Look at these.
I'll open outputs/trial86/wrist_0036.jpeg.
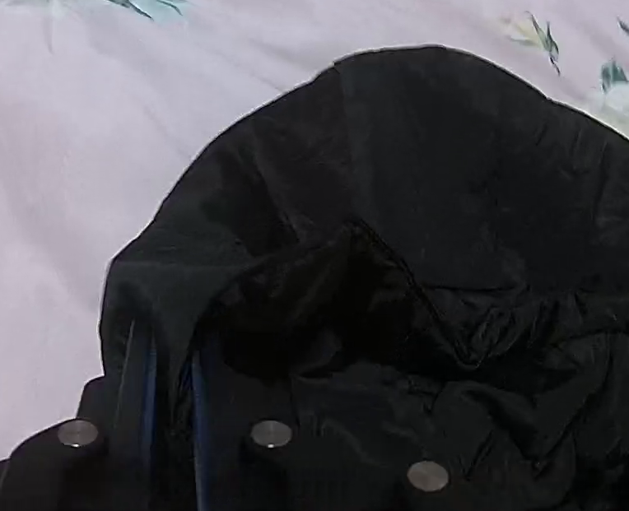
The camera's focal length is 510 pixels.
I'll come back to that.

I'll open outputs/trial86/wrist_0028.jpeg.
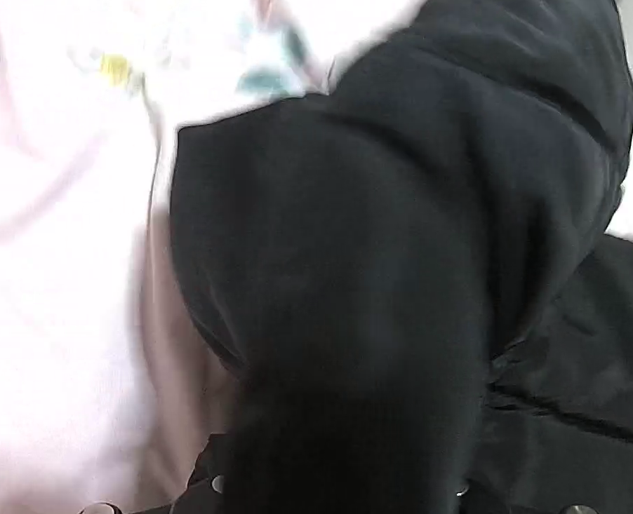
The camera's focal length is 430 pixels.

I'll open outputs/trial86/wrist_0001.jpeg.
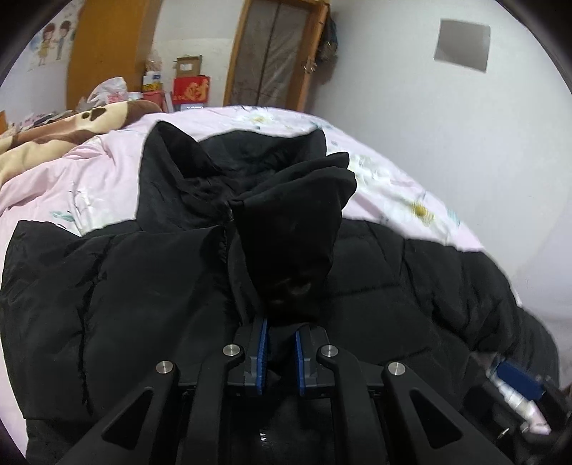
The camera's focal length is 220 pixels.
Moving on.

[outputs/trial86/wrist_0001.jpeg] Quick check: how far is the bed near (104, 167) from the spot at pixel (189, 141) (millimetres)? 256mm
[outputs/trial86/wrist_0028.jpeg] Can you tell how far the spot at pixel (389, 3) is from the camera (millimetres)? 365mm
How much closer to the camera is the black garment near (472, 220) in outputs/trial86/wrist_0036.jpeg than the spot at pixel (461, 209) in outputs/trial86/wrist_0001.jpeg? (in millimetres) 623mm
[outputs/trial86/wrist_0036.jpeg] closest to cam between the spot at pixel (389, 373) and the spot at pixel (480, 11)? the spot at pixel (389, 373)
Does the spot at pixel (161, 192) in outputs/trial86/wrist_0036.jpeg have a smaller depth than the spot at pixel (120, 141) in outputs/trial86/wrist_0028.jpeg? no
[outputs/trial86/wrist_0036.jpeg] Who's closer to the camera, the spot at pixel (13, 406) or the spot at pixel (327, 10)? the spot at pixel (13, 406)
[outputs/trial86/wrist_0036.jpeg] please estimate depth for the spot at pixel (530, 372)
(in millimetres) 199mm
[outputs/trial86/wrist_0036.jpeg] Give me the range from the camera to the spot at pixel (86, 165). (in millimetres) 216mm
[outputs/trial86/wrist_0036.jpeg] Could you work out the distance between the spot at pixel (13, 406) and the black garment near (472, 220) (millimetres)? 207mm
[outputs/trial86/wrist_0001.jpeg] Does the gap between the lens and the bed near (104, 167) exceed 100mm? yes
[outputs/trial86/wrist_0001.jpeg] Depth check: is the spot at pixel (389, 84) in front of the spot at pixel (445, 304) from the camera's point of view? no
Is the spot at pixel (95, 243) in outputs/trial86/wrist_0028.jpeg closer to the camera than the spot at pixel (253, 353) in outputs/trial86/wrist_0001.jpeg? no
